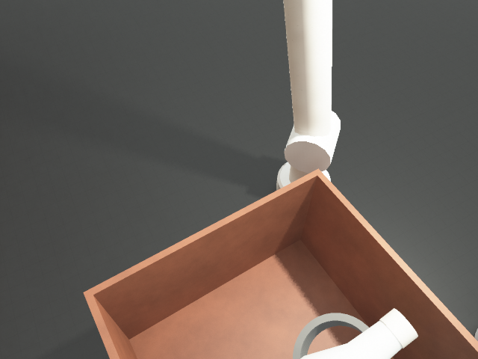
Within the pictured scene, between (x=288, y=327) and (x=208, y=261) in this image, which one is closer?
(x=208, y=261)

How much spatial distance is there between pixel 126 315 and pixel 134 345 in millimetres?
80

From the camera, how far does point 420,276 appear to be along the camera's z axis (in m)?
0.599

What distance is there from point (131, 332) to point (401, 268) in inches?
13.54

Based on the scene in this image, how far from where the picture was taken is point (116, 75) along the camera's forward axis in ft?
2.821

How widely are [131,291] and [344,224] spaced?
0.259m

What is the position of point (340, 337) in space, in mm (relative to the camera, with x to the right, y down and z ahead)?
(136, 212, 544)

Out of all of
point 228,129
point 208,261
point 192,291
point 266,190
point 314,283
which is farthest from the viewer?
point 228,129

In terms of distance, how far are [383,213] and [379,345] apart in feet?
1.117

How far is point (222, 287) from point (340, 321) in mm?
202

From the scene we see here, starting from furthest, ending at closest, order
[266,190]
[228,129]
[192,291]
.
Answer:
[228,129] → [266,190] → [192,291]

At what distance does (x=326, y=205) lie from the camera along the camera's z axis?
508mm

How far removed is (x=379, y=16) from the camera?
993mm

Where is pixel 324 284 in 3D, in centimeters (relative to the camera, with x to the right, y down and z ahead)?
(12.4, 15.2, 58.8)

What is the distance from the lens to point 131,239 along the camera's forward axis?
633 millimetres

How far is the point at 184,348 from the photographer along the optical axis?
1.756 feet

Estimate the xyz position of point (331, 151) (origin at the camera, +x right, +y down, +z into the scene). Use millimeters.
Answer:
(127, -38, 556)

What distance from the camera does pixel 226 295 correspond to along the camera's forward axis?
57.7 centimetres

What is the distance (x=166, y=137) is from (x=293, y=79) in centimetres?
33.7

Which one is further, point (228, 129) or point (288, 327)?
point (228, 129)

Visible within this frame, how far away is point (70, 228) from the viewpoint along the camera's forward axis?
64.4 cm

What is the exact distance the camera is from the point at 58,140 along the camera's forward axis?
752 millimetres
